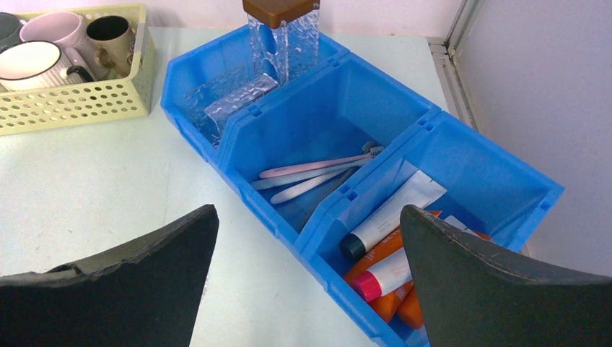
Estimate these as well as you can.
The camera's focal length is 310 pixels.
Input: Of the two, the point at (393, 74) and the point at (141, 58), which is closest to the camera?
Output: point at (141, 58)
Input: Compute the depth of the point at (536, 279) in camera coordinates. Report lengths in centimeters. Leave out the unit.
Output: 6.3
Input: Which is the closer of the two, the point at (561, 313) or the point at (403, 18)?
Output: point at (561, 313)
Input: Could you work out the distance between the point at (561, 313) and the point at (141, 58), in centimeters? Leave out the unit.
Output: 55.8
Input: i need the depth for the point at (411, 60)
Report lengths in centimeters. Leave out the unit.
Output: 61.8
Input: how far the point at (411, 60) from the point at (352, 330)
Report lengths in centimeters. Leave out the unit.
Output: 51.1
